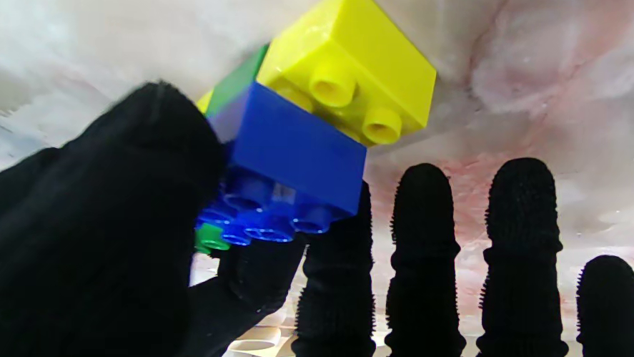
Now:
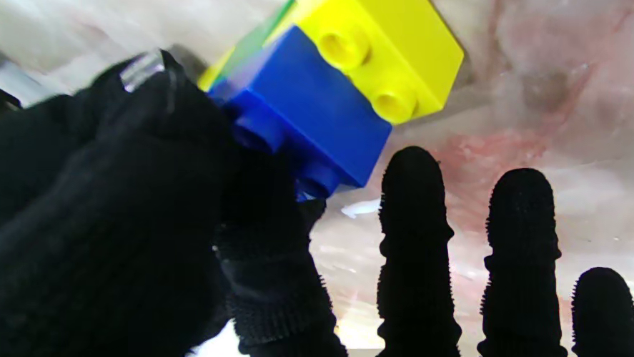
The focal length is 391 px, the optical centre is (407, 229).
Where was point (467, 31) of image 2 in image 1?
[444, 79]
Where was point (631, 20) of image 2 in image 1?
[580, 72]
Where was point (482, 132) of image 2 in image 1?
[459, 157]
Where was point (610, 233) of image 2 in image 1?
[572, 230]
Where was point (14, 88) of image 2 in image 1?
out of view
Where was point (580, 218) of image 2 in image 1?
hidden
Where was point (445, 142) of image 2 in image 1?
hidden
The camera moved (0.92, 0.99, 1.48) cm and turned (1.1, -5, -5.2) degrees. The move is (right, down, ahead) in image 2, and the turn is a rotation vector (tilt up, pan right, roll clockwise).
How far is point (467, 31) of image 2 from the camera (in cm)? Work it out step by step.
Same point in image 1: (444, 79)
Lens distortion: small
With the camera's turn undone = (444, 79) rotated by (-1.1, 5, 5.2) degrees = (492, 91)
Disparity in y = 91 - 31 = 60 px
Pixels from centre = 91 - 229 = -138 px
Depth = (focal length * move down - pixels from centre * move ahead) / disparity = (391 * 0.99 - (-138) * 1.48) / 60 = (387.09 - (-204.24)) / 60 = 591.33 / 60 = 9.9 cm
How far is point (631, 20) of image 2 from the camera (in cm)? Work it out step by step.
Same point in image 1: (580, 72)
Lens distortion: small
With the camera's turn undone = (580, 72) rotated by (-1.1, 5, 5.2) degrees = (635, 92)
Disparity in y = 92 - 20 = 72 px
Pixels from centre = 92 - 229 = -137 px
Depth = (focal length * move down - pixels from centre * move ahead) / disparity = (391 * 0.99 - (-137) * 1.48) / 72 = (387.09 - (-202.76)) / 72 = 589.85 / 72 = 8.2 cm
